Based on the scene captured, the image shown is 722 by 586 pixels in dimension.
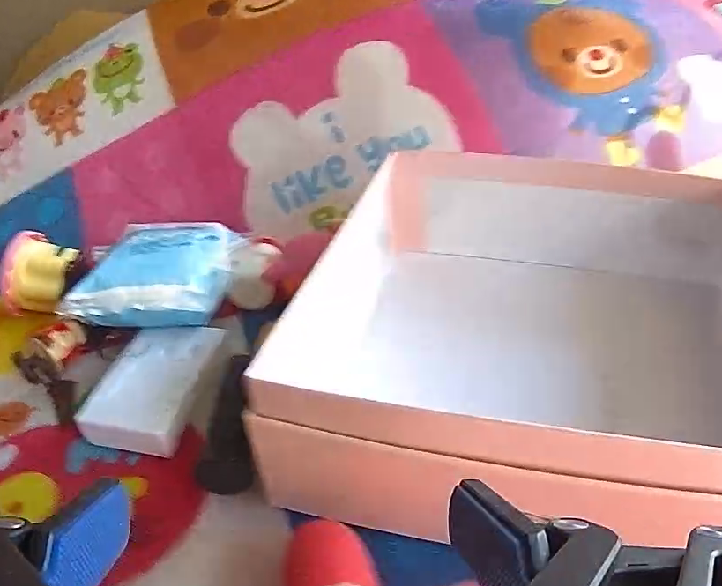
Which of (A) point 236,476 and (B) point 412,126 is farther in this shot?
(B) point 412,126

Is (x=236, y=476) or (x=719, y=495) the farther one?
(x=236, y=476)

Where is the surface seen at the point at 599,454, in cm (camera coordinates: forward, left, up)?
(18.6, -7.3, -4.7)

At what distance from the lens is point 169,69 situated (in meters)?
0.478

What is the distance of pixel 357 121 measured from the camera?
1.428ft

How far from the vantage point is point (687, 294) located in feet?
1.119

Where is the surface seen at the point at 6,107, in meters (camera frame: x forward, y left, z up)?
(0.509, 0.310, 0.172)

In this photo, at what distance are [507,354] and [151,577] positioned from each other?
0.641ft

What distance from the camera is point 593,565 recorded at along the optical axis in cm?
8.1

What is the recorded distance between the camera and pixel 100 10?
1.062 meters

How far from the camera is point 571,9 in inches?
16.99

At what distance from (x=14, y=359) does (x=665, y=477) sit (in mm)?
321

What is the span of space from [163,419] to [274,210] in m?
0.194

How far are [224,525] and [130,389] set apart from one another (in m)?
0.088

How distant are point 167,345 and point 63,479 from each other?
0.087 meters

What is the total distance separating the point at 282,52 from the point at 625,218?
0.881 feet

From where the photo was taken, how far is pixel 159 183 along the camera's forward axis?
0.458 m

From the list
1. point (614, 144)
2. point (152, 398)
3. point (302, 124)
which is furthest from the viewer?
point (302, 124)

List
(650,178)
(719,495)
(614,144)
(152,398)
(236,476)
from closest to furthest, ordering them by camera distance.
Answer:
(719,495) → (236,476) → (152,398) → (650,178) → (614,144)

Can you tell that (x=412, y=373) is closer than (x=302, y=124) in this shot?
Yes

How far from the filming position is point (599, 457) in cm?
18.7

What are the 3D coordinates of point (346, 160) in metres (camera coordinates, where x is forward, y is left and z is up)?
(0.433, 0.008, 0.088)

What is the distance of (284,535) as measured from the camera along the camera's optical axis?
0.803 ft
